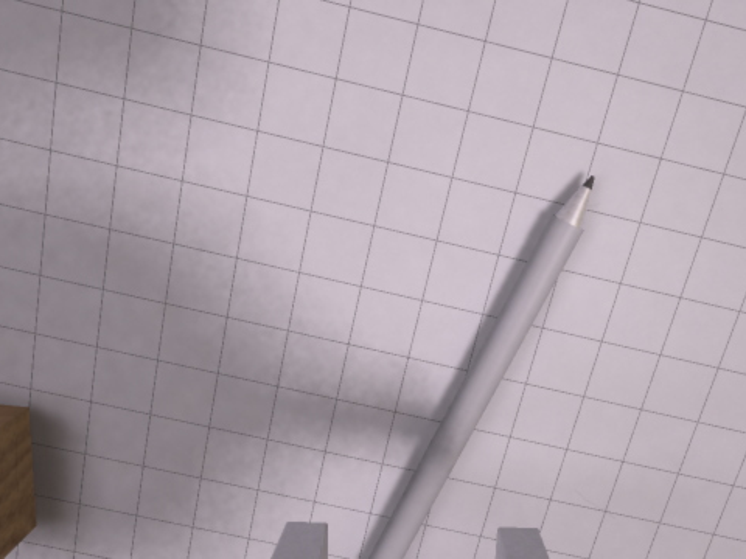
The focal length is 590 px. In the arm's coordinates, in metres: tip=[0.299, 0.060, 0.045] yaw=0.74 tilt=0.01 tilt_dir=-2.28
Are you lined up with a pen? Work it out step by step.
Pen: pixel (485, 374)
Where the gripper would land: (416, 433)
Error right in the picture ≈ 0.015 m
Error up in the picture ≈ 0.020 m
Picture right, in the arm's axes = (cos(yaw), sin(yaw)) = (cos(0.74), sin(0.74)) = (0.738, 0.674)
Picture up, in the arm's axes = (-sin(yaw), cos(yaw)) = (-0.674, 0.738)
Move = error right × picture right + error up × picture up = 0.015 × (0.738, 0.674) + 0.020 × (-0.674, 0.738) = (-0.002, 0.025) m
Target = tip + move = (0.299, 0.060) + (-0.002, 0.025) = (0.297, 0.085) m
Length of the move = √((-0.002)² + 0.025²) = 0.025 m
Lined up (within 0.02 m)? 0.025 ≥ 0.02, so no
